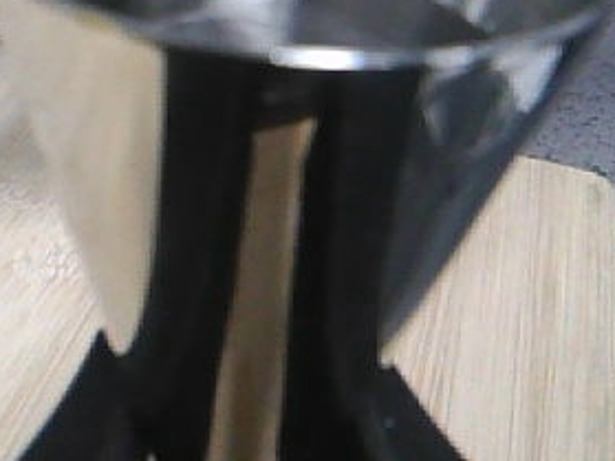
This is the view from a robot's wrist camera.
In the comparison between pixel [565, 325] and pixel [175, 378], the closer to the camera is pixel [175, 378].
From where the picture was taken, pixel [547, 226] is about 11.5 inches away.
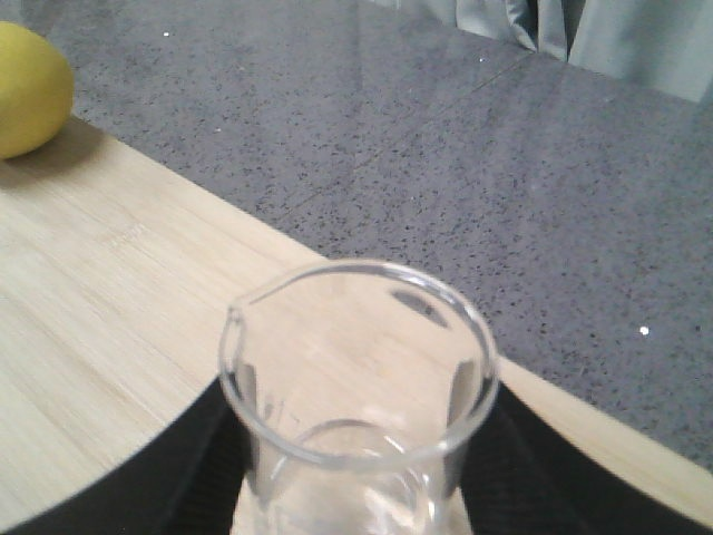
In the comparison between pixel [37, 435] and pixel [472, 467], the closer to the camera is pixel [472, 467].
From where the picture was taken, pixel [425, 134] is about 14.3 inches away.
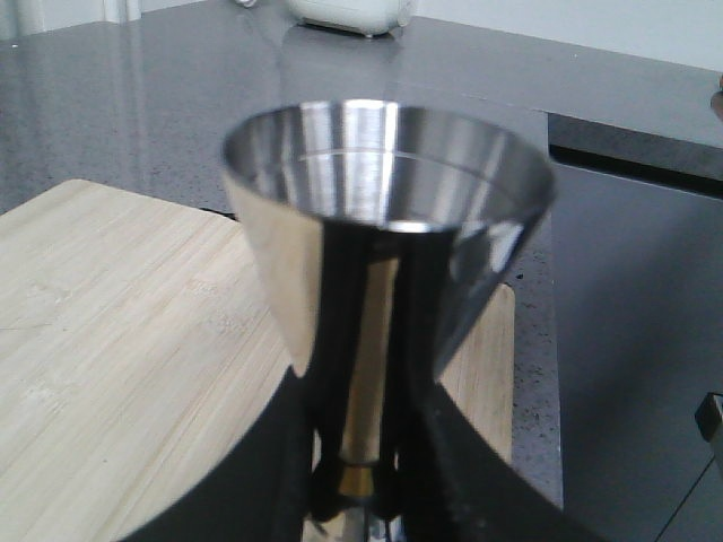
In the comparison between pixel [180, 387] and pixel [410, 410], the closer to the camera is pixel [410, 410].
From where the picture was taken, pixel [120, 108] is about 20.5 inches away.
